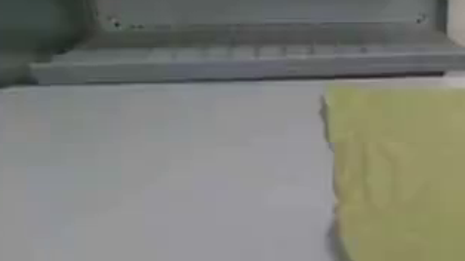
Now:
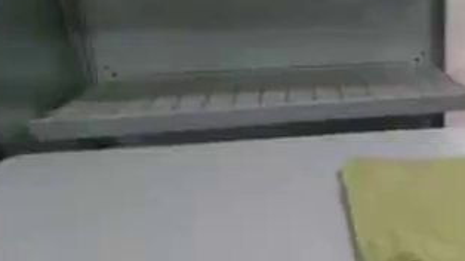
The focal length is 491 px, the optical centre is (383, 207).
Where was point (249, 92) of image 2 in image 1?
[248, 46]
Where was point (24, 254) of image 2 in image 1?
[8, 168]
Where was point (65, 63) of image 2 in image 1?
[68, 11]
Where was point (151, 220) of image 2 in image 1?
[130, 145]
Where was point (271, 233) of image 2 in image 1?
[241, 159]
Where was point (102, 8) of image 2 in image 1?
out of view
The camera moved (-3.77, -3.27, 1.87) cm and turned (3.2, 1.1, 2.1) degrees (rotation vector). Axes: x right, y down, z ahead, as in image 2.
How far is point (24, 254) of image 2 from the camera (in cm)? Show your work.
Match in image 1: (8, 168)
Lens distortion: too large to triangulate
Depth: about 35.3 cm
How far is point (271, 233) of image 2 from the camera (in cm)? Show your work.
Match in image 1: (241, 159)
Lens distortion: small
Without the rotation = (241, 159) rotated by (-3.2, -1.1, -2.1) degrees = (230, 192)
Disparity in x = 230 - 271 = -41 px
Pixels from centre = 230 - 383 = -153 px
Depth = (focal length * move right - pixels from centre * move ahead) / disparity = (491 * (-3.77) - (-153) * 1.87) / (-41) = (-1851.07 - (-286.11)) / (-41) = -1564.96 / (-41) = 38.2 cm
